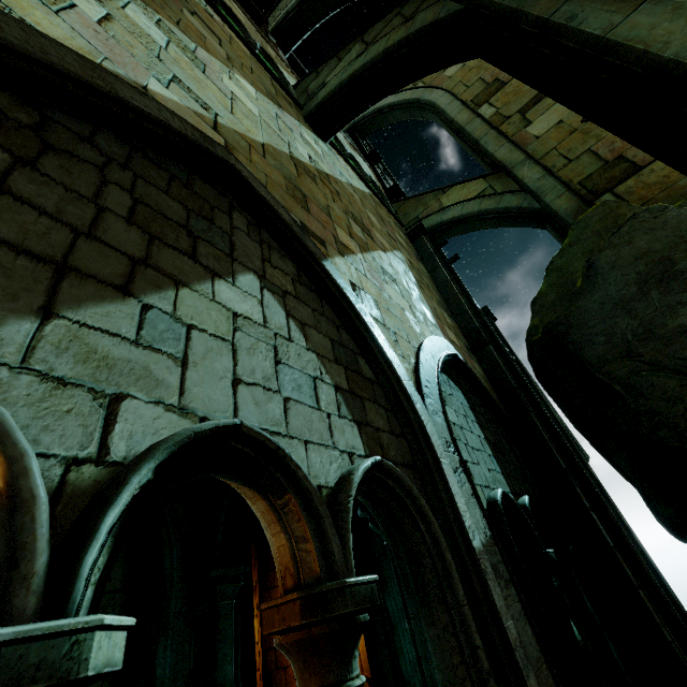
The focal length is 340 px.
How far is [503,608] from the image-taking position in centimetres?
214

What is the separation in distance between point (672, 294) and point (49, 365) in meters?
5.77

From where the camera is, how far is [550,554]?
333cm

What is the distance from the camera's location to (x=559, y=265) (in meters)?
6.28

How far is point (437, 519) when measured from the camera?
2311 millimetres

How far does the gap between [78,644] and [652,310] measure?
18.4 feet

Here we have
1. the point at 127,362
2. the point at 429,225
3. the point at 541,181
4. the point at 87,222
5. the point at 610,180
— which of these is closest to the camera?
the point at 127,362

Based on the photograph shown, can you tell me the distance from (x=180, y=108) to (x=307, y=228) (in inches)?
53.9

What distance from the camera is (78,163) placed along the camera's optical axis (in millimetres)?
1600

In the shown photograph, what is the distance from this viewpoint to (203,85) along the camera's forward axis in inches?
134

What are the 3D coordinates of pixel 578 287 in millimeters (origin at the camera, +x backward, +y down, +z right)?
(-5551, -911, 3790)

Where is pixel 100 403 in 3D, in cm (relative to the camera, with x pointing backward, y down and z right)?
(-110, 19, -78)

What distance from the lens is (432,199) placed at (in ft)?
33.3

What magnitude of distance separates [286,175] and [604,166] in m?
7.11

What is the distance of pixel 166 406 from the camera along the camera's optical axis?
1.27 metres

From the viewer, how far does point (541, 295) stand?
20.3 ft

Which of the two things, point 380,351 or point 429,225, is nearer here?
point 380,351

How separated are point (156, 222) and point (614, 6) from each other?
14.1 feet

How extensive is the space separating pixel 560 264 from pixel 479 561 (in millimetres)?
5882

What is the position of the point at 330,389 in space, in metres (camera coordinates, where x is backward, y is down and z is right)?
(-2.21, 0.29, -0.09)

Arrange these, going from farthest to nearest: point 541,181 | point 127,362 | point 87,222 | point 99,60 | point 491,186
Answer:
point 491,186, point 541,181, point 99,60, point 87,222, point 127,362

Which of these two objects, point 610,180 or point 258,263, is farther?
point 610,180

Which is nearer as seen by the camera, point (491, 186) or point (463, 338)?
point (463, 338)
